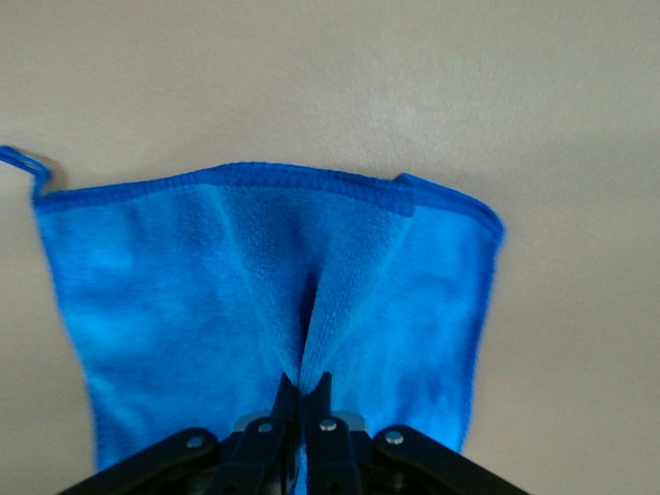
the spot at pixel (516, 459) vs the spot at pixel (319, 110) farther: spot at pixel (516, 459)
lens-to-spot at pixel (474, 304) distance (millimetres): 190
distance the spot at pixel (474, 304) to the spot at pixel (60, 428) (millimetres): 221
